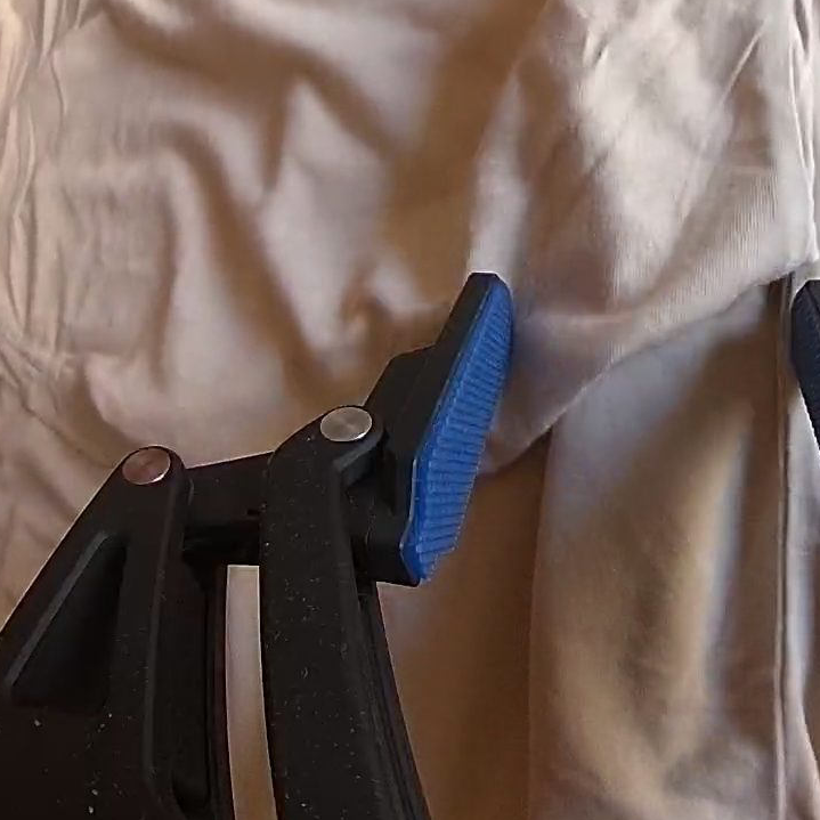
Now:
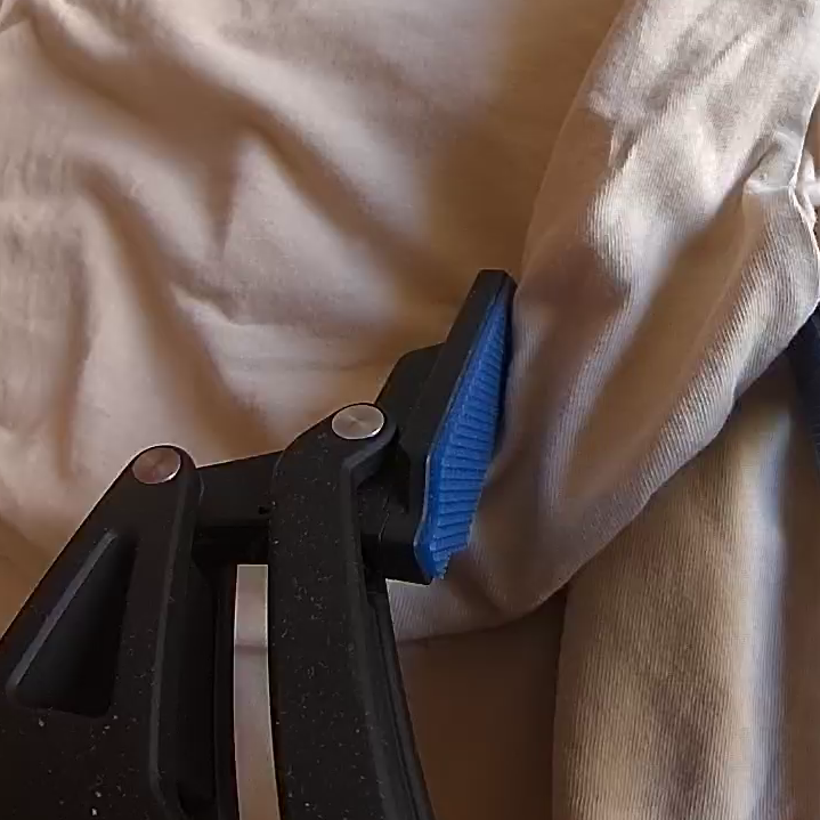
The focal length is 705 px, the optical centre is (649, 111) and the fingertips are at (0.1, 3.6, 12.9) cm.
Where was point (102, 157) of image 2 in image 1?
[181, 117]
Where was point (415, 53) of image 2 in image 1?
out of view
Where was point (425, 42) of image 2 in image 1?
out of view
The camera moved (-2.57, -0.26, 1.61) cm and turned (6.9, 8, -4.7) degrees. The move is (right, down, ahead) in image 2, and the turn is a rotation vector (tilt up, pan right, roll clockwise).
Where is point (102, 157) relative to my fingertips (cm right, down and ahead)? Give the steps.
Same point in image 1: (181, 117)
Lens distortion: too large to triangulate
Depth ≈ 14.6 cm
Right of the camera ≈ -14.6 cm
Down from the camera ≈ 1.3 cm
From the fingertips = (right, down, depth) - fingertips = (-14.6, 1.3, 14.6) - (0.1, 3.6, 12.9) = (-14.7, -2.3, 1.7) cm
Between the fingers? no
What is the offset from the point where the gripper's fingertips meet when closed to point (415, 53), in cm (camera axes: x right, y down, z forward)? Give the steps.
Same point in image 1: out of view, so can't triangulate
Depth ≈ 15.8 cm
Right of the camera ≈ -5.5 cm
Down from the camera ≈ -1.4 cm
From the fingertips = (right, down, depth) - fingertips = (-5.5, -1.4, 15.8) - (0.1, 3.6, 12.9) = (-5.6, -5.0, 2.9) cm
Between the fingers? no
